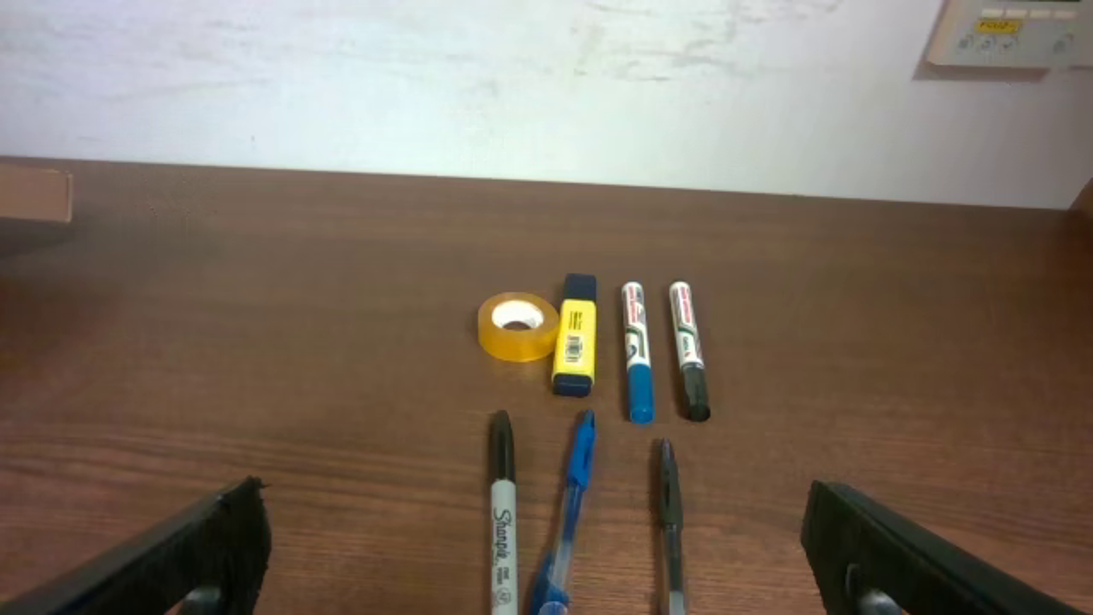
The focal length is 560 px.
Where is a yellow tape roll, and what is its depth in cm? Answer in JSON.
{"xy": [525, 344], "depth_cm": 36.6}
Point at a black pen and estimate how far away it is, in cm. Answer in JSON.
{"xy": [673, 511], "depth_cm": 27.5}
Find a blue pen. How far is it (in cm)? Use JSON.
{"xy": [639, 368], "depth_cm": 34.8}
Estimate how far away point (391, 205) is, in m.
0.558
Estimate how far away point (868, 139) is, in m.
0.576
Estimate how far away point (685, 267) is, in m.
0.478
